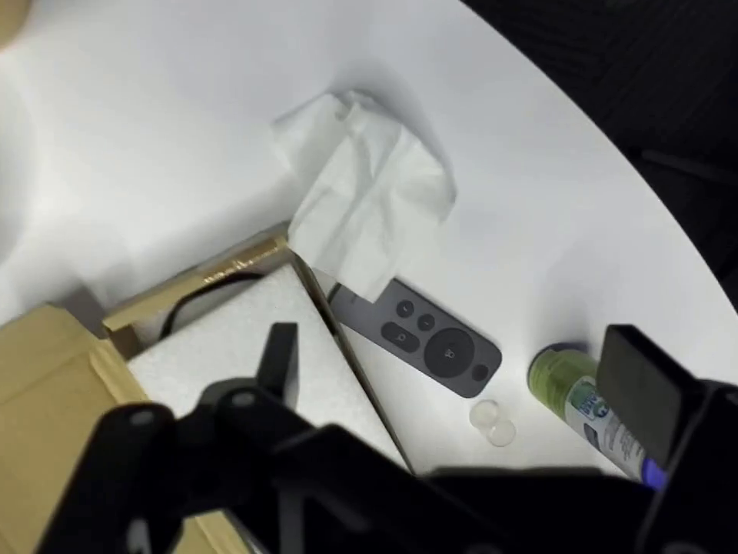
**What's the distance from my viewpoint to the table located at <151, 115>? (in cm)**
34.6

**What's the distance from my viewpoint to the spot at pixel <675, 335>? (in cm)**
46.7

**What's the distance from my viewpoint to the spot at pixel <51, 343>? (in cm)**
30.5

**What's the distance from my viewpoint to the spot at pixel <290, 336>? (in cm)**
14.5

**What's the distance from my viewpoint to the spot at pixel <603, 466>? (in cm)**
47.9

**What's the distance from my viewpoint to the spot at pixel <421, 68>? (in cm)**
37.9

